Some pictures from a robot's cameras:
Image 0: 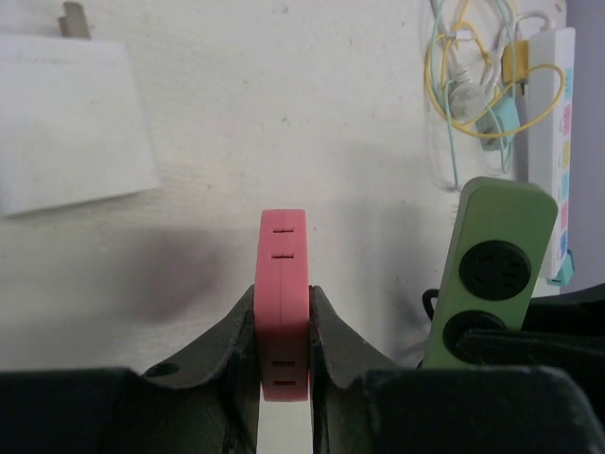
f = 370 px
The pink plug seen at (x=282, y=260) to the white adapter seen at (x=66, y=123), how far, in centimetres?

Approximately 8.7cm

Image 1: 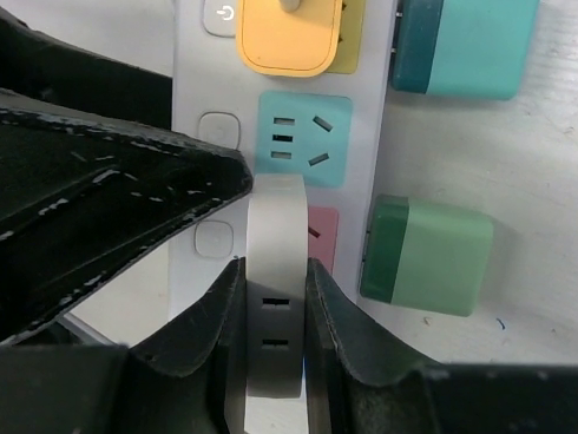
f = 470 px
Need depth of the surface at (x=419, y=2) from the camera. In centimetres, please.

Approximately 16.1cm

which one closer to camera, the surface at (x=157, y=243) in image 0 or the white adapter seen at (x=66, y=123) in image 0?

The white adapter seen at (x=66, y=123) in image 0

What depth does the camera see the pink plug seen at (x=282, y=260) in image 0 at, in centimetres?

Approximately 11.8cm

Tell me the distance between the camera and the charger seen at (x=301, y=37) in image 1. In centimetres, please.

Approximately 15.1cm

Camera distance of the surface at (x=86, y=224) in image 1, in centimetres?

Approximately 11.9cm

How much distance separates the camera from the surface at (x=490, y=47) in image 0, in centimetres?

Approximately 40.9cm

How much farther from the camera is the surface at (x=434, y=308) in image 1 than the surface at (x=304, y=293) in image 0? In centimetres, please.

7.2cm

